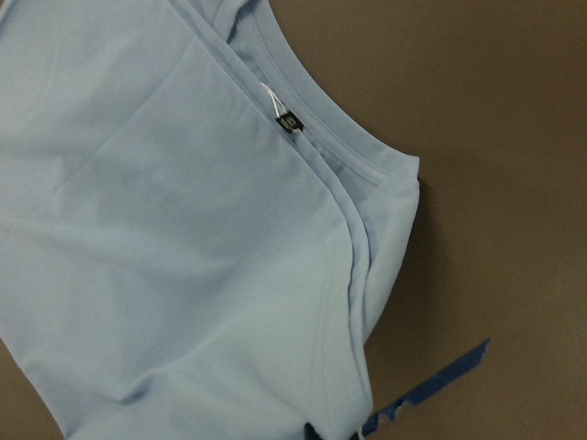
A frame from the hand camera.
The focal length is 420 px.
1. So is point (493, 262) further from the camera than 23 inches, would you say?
no
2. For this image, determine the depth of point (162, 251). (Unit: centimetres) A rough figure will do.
33 centimetres or so.
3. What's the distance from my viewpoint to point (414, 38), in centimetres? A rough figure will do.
It's about 27 centimetres away.
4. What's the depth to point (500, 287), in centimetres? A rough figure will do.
Approximately 26 centimetres.
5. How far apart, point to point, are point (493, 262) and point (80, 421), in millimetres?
Estimated: 360 millimetres.
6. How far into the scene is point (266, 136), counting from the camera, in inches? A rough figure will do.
Around 12 inches.
